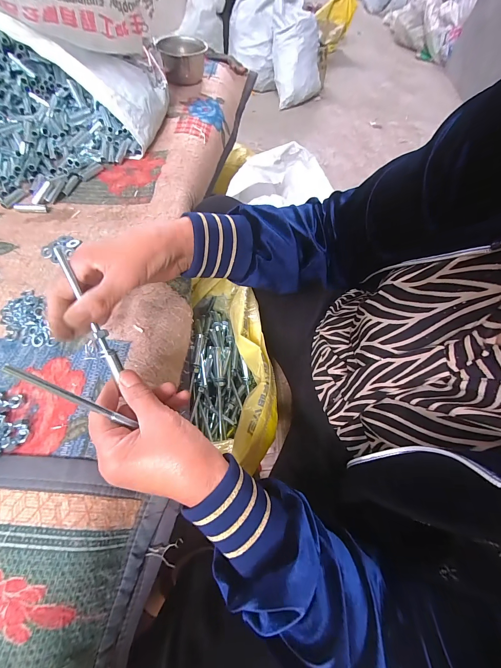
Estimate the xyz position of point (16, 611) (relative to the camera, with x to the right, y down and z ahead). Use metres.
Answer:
(-0.168, 0.199, 0.206)

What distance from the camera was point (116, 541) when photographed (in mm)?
255

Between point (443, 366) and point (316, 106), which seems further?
point (316, 106)

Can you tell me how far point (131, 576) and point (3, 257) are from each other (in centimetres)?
43.3

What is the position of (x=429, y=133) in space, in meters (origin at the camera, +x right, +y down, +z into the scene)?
(1.251, -1.398, 2.000)

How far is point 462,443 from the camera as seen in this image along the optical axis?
191mm

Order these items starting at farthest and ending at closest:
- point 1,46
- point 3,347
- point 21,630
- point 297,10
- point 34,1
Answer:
point 297,10 → point 1,46 → point 34,1 → point 3,347 → point 21,630

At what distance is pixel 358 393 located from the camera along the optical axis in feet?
0.94

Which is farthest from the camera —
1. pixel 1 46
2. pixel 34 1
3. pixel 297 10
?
pixel 297 10

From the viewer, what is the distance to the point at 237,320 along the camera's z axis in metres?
0.42

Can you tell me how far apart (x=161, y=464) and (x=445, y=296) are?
24.6 cm

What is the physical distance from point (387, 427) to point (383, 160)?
78.79 inches

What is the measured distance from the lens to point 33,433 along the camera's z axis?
28.1 centimetres

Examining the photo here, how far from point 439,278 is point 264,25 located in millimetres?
2419

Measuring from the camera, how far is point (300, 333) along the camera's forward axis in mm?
480

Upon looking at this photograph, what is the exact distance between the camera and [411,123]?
2.00m

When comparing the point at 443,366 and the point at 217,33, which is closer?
the point at 443,366

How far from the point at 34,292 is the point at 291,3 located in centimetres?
238.0

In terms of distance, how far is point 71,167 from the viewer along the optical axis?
0.49 m

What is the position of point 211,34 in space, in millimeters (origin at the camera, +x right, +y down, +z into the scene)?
(-238, -1839, 1761)

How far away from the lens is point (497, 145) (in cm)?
18.8

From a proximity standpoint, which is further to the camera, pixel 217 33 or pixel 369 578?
pixel 217 33

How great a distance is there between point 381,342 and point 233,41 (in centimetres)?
238.0
